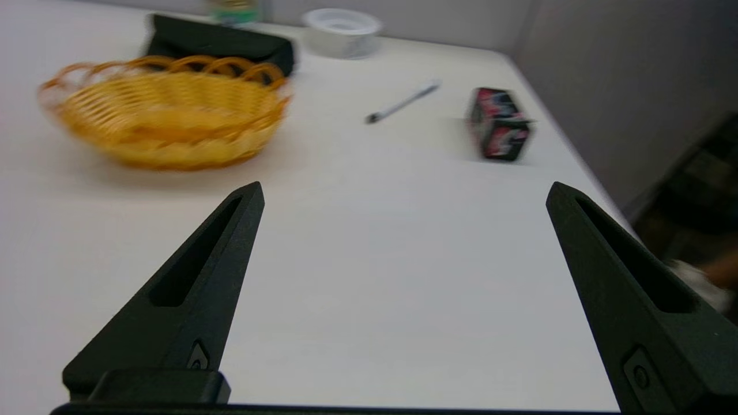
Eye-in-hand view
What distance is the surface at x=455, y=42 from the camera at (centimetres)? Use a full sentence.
The surface at x=455, y=42 sits 62.5 centimetres from the camera.

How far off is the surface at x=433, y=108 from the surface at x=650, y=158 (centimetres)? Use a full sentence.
A straight line from the surface at x=650, y=158 to the surface at x=433, y=108 would be 60.3 centimetres long.

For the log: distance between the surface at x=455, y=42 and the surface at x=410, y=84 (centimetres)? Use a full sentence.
The distance separating the surface at x=455, y=42 and the surface at x=410, y=84 is roughly 19.6 centimetres.

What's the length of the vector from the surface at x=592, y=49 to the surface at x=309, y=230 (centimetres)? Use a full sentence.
distance from the surface at x=592, y=49 to the surface at x=309, y=230 is roughly 60.2 centimetres

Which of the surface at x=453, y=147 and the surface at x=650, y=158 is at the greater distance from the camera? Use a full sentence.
Of the two, the surface at x=453, y=147 and the surface at x=650, y=158, the farther is the surface at x=650, y=158.

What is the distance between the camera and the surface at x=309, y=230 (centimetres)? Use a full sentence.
The photo places the surface at x=309, y=230 at a depth of 28.1 centimetres.

